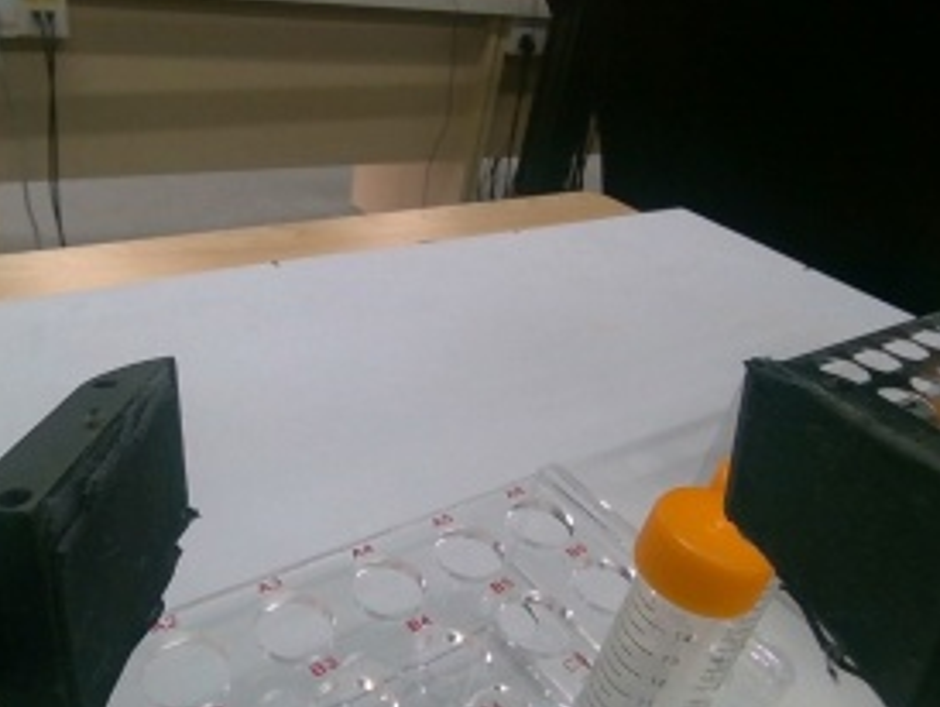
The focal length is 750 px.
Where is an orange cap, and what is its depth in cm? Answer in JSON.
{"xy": [701, 564], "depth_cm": 11.6}
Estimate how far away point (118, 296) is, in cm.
41.0
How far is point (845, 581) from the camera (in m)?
0.077
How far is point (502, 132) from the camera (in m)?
1.908
